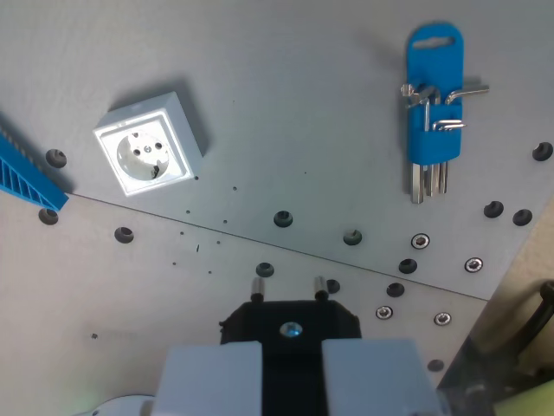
Question: How far apart are the white socket at (x=150, y=147) and the grey desk at (x=294, y=121) in real space, point to point? In centimeters, please. No need to be exact. Tell me briefly.
Answer: 12 cm or so.

Question: Camera distance of the grey desk at (x=294, y=121)? In centimeters, please. No need to be exact. Tell me briefly.
Answer: It's about 45 cm away.

Question: What's the depth of the surface at (x=523, y=362) in this frame? In centimeters, please. No need to be exact. Tell me briefly.
Answer: 163 cm or so.

Question: I need to know: is the surface at (x=130, y=300) nearer the camera than the surface at (x=116, y=16) is? True or false?
Answer: False.

Question: Measure how far the surface at (x=155, y=384) and the surface at (x=116, y=16) are from each other. In centimeters, please. No need to be exact. Tell me briefly.
Answer: That's roughly 39 cm.

